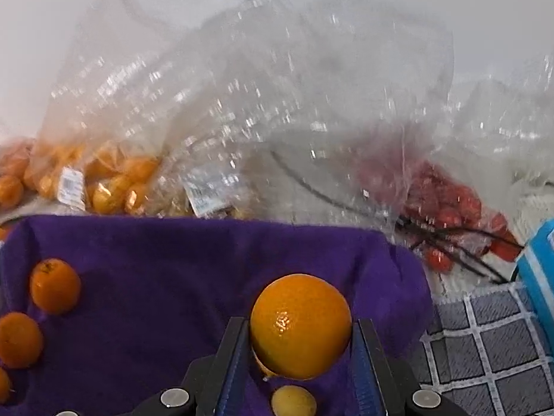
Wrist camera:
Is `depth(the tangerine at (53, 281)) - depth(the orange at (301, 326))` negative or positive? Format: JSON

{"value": "positive"}

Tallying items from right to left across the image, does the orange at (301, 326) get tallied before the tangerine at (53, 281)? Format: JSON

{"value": "yes"}

